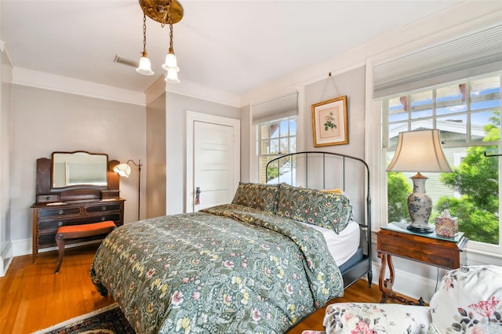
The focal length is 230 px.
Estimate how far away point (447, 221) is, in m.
1.610
